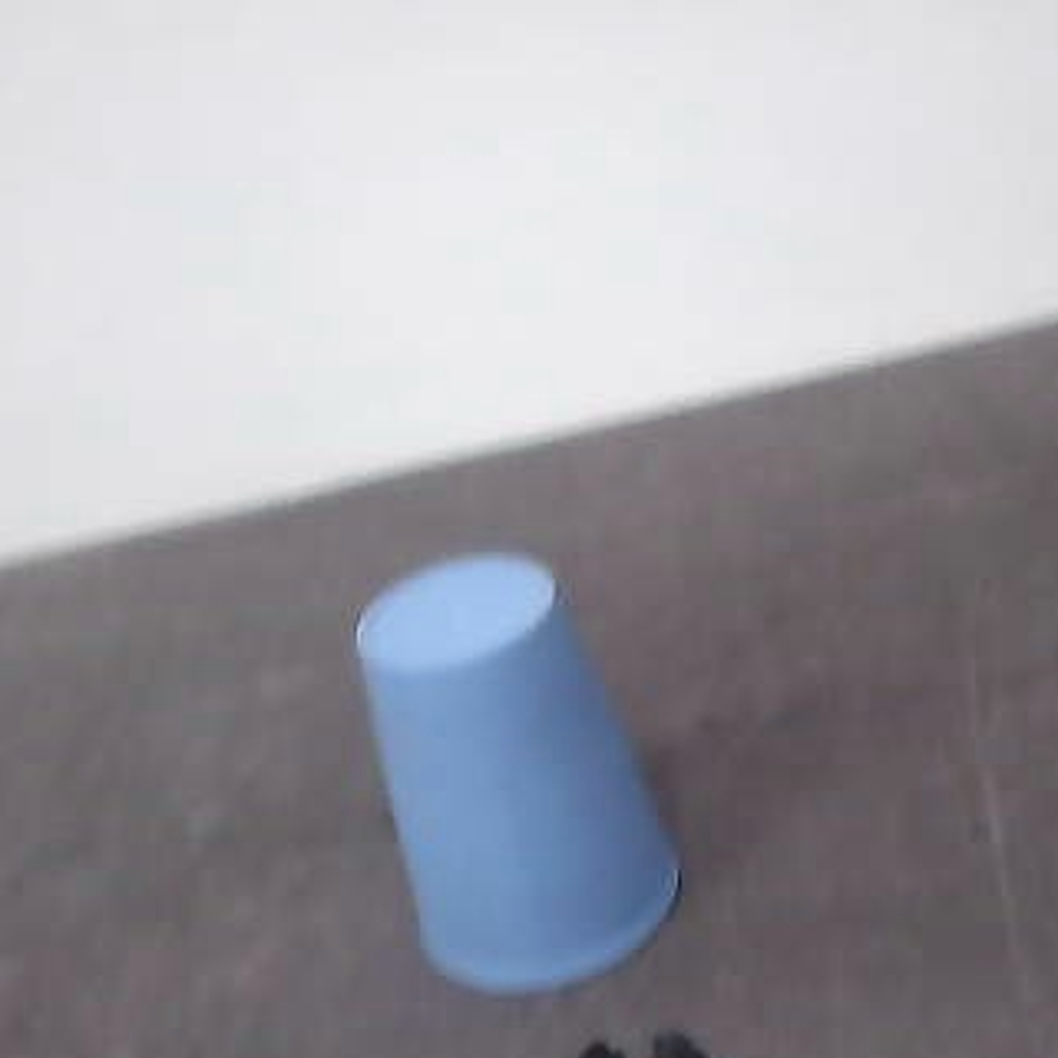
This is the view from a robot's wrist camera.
Based on the photo, the length of the upturned cup is estimated at 126 mm.
The upturned cup has a width of 71 mm.
